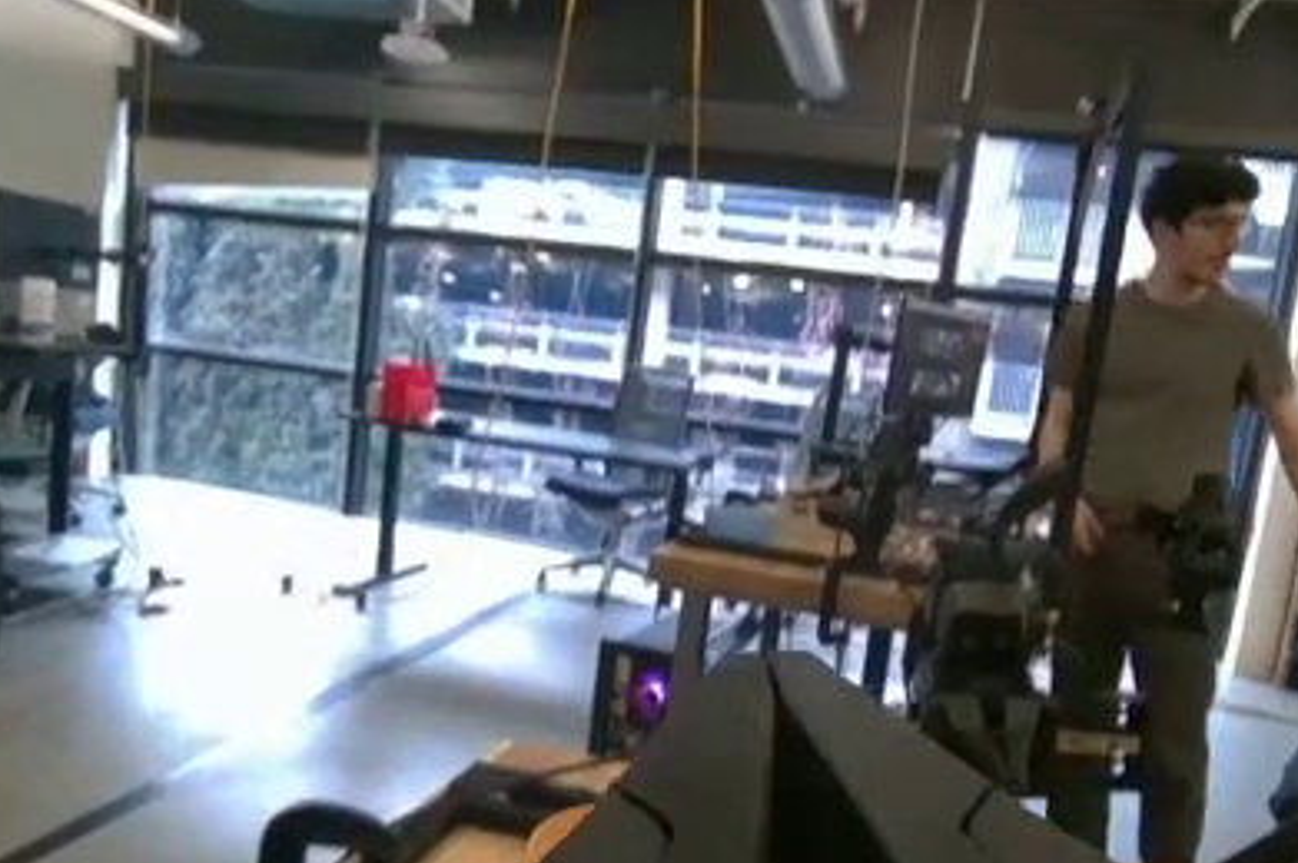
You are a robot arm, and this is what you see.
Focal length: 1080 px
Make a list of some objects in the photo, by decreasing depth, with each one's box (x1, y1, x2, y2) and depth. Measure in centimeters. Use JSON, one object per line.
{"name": "office chair", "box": [534, 368, 694, 604], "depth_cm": 492.3}
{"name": "standing desk", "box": [332, 412, 717, 611], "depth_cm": 467.4}
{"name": "black monitor", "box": [883, 302, 989, 418], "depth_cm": 329.3}
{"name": "black computer tower", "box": [588, 614, 757, 757], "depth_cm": 285.3}
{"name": "standing desk", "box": [651, 514, 923, 697], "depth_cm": 217.9}

